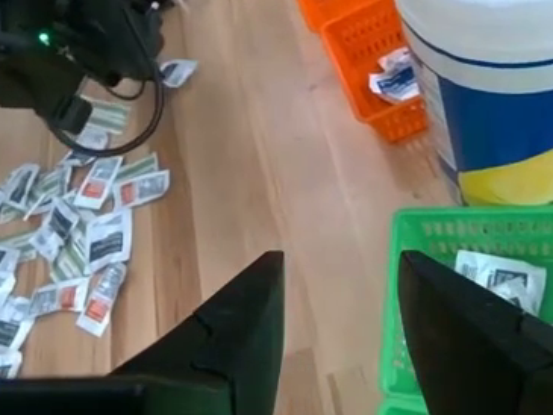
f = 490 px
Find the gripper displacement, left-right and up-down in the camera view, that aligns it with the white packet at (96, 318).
18.7 cm left; 20.2 cm down
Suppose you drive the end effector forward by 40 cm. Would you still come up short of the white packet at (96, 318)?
No
